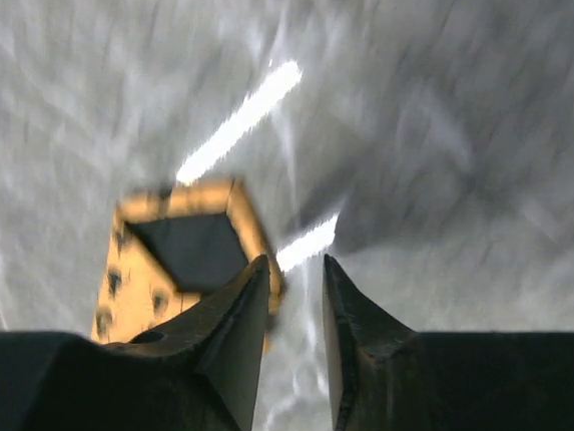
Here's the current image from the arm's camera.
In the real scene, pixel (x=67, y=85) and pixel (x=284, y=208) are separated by 9 cm, point to point.
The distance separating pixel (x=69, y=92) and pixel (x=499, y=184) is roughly 15 cm.
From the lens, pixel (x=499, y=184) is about 12 cm away.
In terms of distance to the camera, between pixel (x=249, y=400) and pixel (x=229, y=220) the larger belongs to pixel (x=229, y=220).
